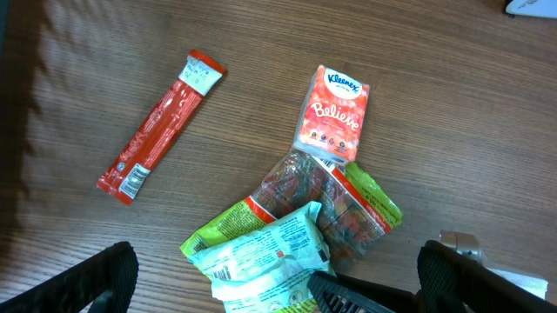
Input: The red stick packet located at (120, 181): still ahead of the fingertips after they advance 220 mm in the direction they face?
Output: no
Input: Tell me if the red stick packet located at (120, 181) is further right than the fingers.
Output: no
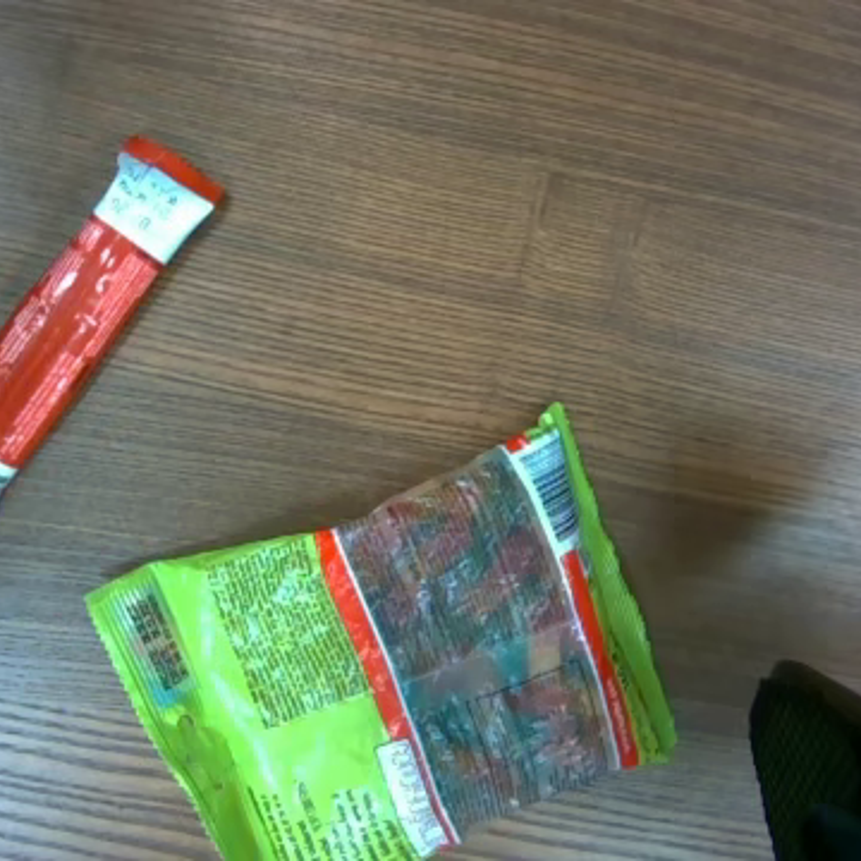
Input: The green bag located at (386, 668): still ahead of the fingertips after they advance 65 mm in the direction they face?
Output: yes
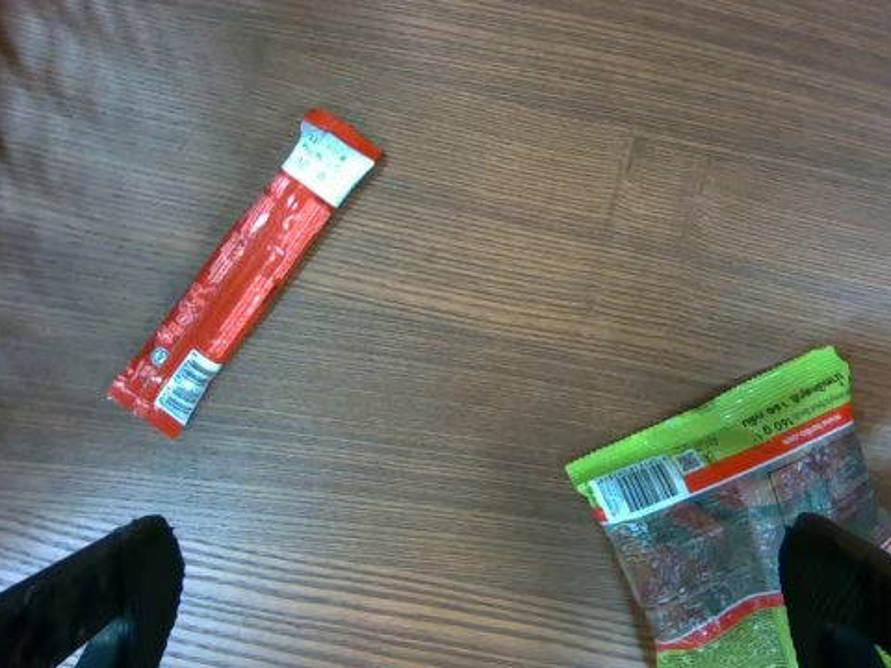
Input: The red-and-white packet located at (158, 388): still ahead of the fingertips after they advance 60 mm in the direction they face?
Output: yes
